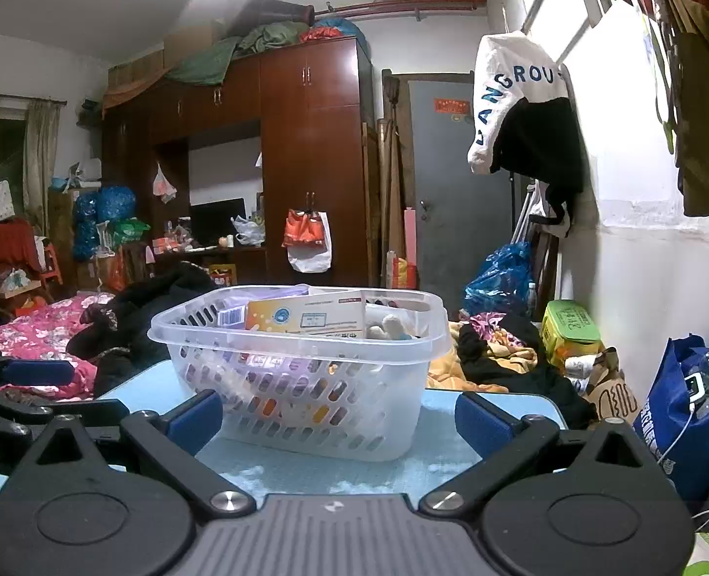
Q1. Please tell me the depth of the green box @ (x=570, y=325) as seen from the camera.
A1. About 1.05 m from the camera.

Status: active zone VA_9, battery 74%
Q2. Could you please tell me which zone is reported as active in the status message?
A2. Zone VA_9

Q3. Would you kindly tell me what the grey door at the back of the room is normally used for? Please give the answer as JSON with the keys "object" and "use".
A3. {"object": "grey door", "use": "entering and leaving a room, and closing it off"}

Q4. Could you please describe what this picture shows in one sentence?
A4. A gripper faces a translucent plastic container holding various items on a light blue surface, in a cluttered room with a large brown cabinet, a grey door and hanging clothes.

